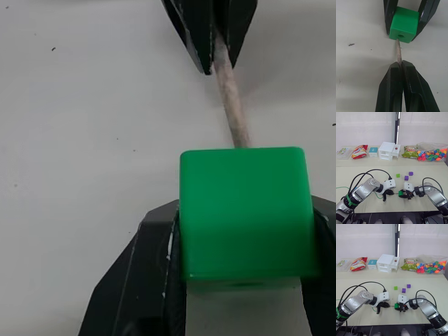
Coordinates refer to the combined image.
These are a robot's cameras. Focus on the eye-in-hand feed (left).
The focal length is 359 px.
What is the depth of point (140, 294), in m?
0.06
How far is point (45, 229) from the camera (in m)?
0.10
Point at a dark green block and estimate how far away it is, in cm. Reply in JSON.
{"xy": [245, 212], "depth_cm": 7.4}
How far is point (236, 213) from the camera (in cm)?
7.5
